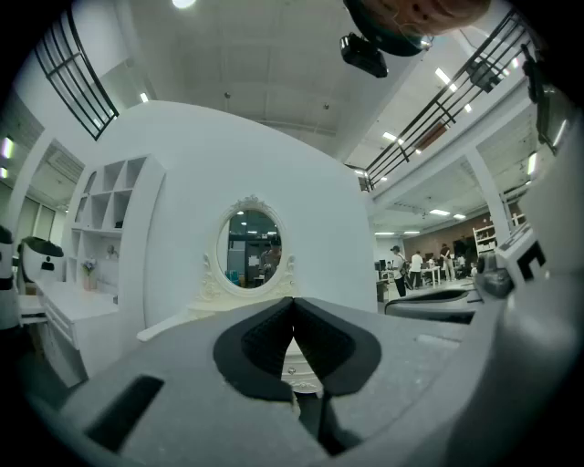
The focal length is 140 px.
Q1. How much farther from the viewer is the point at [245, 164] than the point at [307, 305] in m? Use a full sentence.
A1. The camera's distance to the point at [245, 164] is greater than its distance to the point at [307, 305] by 1.03 metres.

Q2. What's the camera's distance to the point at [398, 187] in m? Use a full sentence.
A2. Seen from the camera, the point at [398, 187] lies at a depth of 2.67 metres.

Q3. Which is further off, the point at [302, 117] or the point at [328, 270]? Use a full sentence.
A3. Of the point at [302, 117] and the point at [328, 270], the one sitting further away is the point at [302, 117].

